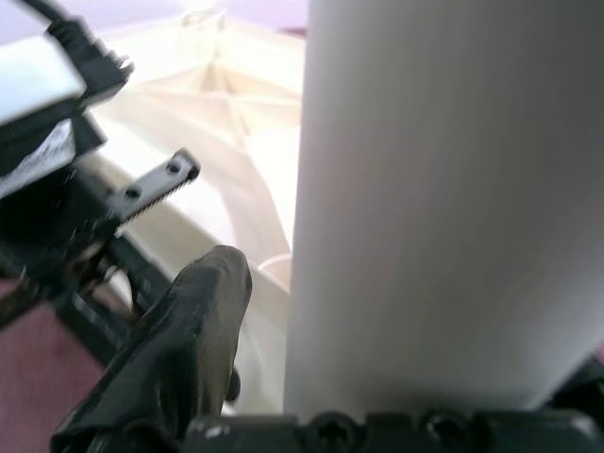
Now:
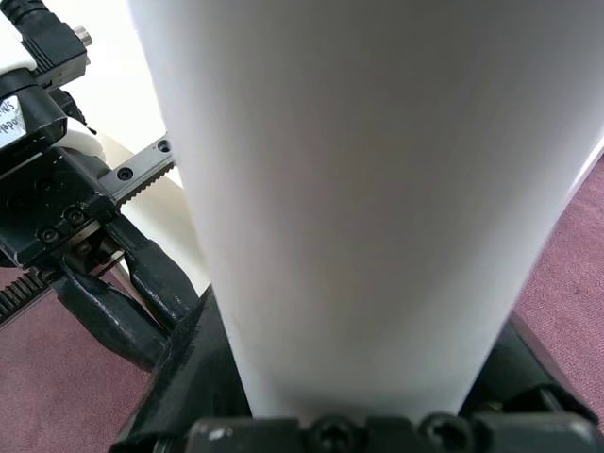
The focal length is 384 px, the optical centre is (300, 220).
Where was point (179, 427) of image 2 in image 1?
on the gripper
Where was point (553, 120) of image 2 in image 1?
out of view
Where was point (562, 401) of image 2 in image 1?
on the gripper
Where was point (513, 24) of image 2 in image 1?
out of view
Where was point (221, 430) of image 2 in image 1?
on the gripper
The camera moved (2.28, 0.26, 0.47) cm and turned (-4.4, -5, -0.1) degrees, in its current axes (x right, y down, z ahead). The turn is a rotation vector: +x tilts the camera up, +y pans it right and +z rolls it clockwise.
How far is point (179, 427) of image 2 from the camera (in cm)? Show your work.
Match in image 1: it moves with the camera, so can't triangulate
Estimated depth ≈ 6.5 cm
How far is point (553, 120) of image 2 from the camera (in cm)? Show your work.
Match in image 1: out of view, so can't triangulate
Estimated depth ≈ 4.4 cm
